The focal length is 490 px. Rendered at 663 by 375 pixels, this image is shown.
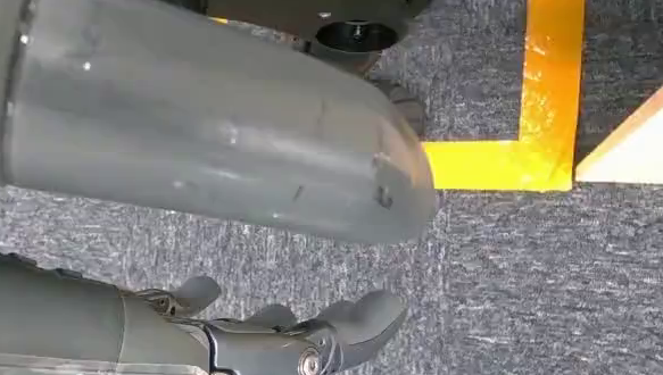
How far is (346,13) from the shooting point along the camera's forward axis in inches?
10.28

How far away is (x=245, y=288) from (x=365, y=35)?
0.47 m

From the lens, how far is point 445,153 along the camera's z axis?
63.8cm

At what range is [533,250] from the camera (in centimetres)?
60.2

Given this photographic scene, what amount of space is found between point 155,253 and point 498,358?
0.49 m

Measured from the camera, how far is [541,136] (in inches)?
24.21

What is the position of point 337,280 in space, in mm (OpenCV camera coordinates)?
(6, 123, 654)

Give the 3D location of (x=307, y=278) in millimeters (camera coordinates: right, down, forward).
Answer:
(-34, 124, 664)

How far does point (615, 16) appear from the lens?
0.61 metres

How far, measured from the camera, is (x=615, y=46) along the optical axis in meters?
0.61

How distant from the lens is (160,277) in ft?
2.36

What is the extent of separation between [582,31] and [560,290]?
0.30 metres

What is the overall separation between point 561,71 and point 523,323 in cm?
30.1

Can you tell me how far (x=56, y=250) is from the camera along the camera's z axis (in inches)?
30.47

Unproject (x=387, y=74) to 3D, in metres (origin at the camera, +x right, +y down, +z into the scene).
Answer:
(0.071, -0.150, 0.666)

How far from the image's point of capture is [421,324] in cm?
62.3

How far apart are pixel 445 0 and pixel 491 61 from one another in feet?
0.34

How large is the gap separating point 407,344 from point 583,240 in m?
0.24
